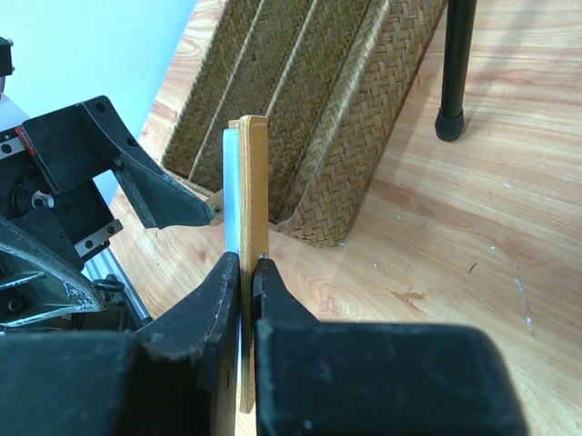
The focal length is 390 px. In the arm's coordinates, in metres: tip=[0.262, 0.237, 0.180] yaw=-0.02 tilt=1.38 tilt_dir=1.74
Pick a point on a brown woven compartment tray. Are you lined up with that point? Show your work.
Brown woven compartment tray: pixel (324, 65)
Spot straight below the gripper: (249, 262)
Gap right in the image ≈ -0.048 m (as if seen from straight overhead; perspective puts the point's pixel right of the landing spot)
Gap up in the image ≈ 0.229 m
Image right, in the arm's axes = (cos(yaw), sin(yaw)) = (cos(-0.02), sin(-0.02)) = (1.000, -0.020)
Image up, in the arm's axes = (-sin(yaw), cos(yaw)) = (0.020, 1.000)
Move = gap right × image right + gap up × image up = -0.048 × (1.000, -0.020) + 0.229 × (0.020, 1.000) = (-0.043, 0.230) m
Target = tip + move = (0.262, 0.237) + (-0.043, 0.230) = (0.219, 0.467) m
Distance to move = √((-0.043)² + 0.230²) = 0.234 m
Lined up (within 0.02 m)? 0.234 ≥ 0.02, so no
